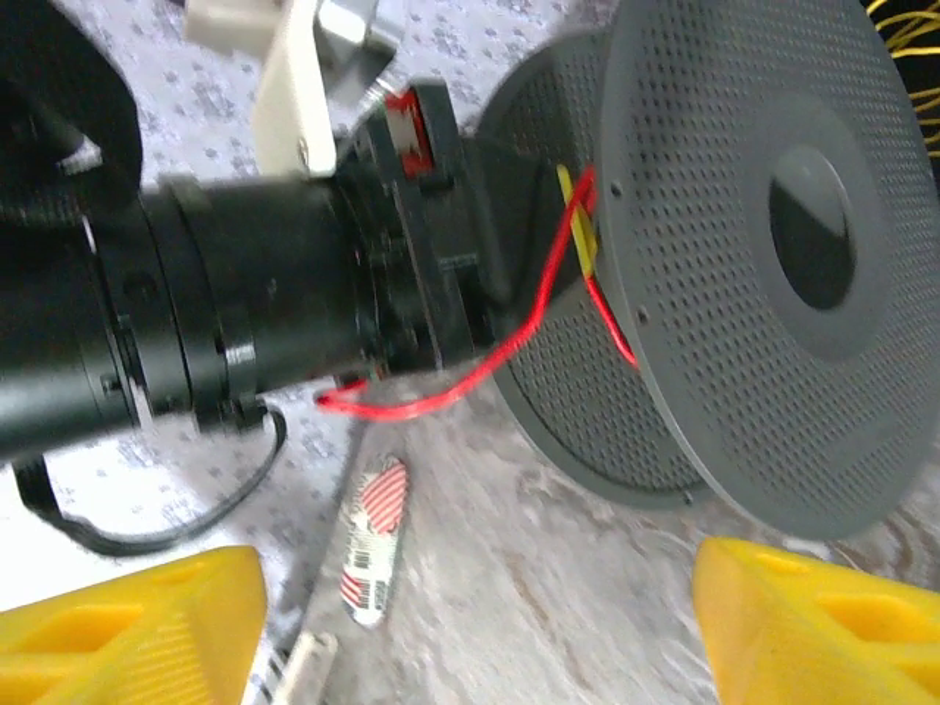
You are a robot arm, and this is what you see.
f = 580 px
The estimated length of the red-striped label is 16.1 cm.
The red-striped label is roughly 5.4 cm across.
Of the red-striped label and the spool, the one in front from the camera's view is the spool.
